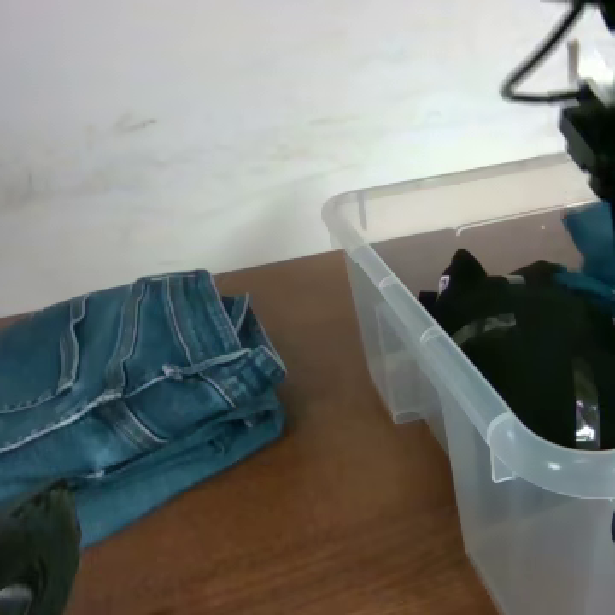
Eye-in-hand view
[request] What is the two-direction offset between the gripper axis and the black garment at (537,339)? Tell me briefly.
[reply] Shift 10.7 centimetres right and 8.4 centimetres down.
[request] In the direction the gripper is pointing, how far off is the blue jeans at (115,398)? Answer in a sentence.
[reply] Counting only the direction the gripper points, the blue jeans at (115,398) are ahead of the jaw tips by 18.7 centimetres.
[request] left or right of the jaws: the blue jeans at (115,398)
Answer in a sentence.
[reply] Measured against the claw, the blue jeans at (115,398) lie left.
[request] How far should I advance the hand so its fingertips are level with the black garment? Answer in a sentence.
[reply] Only counting the approach direction, the black garment is forward of the fingertip plane by 20.9 centimetres.
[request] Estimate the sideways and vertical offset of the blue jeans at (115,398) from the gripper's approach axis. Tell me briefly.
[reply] The gripper should go 13.3 centimetres left and 11.1 centimetres down.
